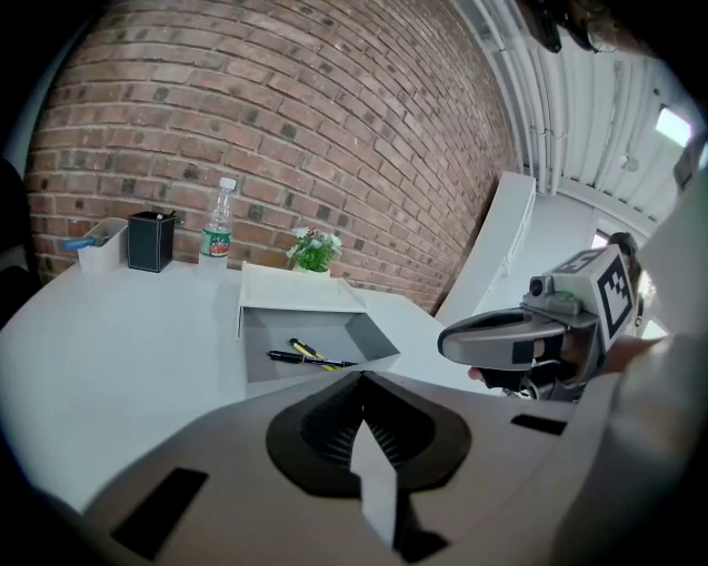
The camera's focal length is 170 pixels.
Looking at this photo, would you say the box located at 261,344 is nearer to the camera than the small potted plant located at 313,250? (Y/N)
Y.
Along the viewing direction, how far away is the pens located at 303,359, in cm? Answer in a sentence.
The depth of the pens located at 303,359 is 23.2 cm.
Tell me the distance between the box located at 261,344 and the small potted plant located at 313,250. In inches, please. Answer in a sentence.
Between the box located at 261,344 and the small potted plant located at 313,250, the distance is 10.5 in.
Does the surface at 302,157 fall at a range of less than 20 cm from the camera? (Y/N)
N.
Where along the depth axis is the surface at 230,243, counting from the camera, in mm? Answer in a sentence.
Along the camera's viewing axis, the surface at 230,243 is 400 mm out.
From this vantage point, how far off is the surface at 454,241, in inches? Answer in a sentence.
The depth of the surface at 454,241 is 40.2 in.
